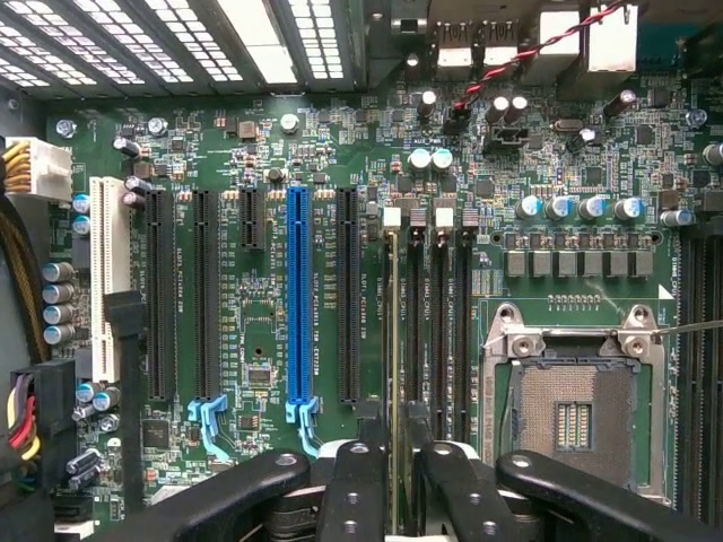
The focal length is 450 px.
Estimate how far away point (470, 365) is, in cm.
19.0
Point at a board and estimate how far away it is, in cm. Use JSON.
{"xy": [254, 328], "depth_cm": 19.6}
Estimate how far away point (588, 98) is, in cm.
18.4
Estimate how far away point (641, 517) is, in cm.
7.7
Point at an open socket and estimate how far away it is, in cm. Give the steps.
Pixel: (569, 425)
Opposite edges: (482, 397), (664, 402)
Apparent span = √((664 − 482)² + (402 − 397)²) = 182 px
Real span ≈ 7.7 cm
Depth = focal length × real span ÷ apparent span = 450 × 7.7 ÷ 182 = 19.0 cm
